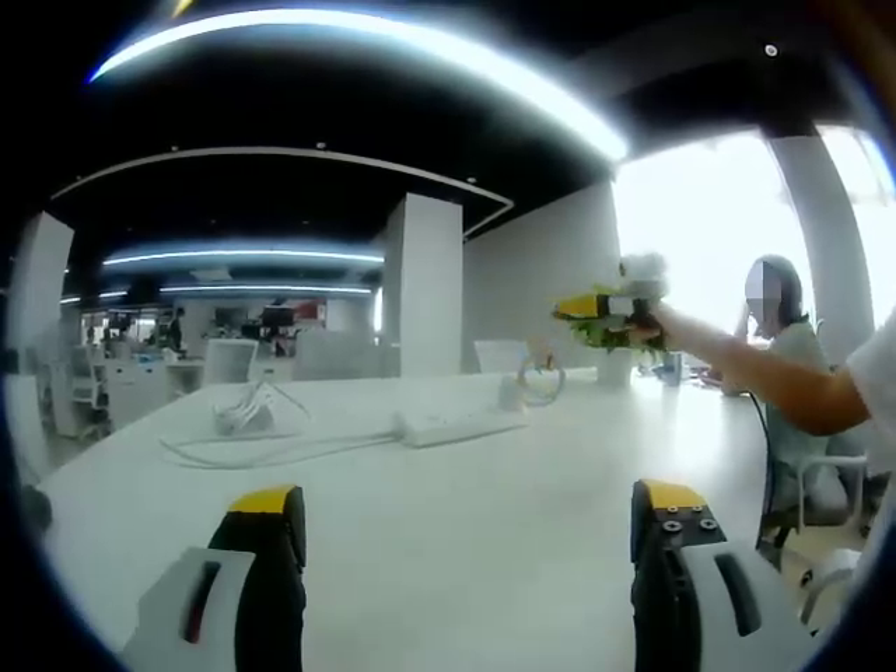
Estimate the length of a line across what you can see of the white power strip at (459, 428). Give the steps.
Real size ≈ 16.7 cm
Edge pixels: (396, 430), (513, 428)
Size in the image = sqrt((513 - 396)^2 + (430 - 428)^2) = 117 px
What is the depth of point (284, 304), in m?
4.269
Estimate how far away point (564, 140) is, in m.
1.987
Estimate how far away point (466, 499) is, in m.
0.225
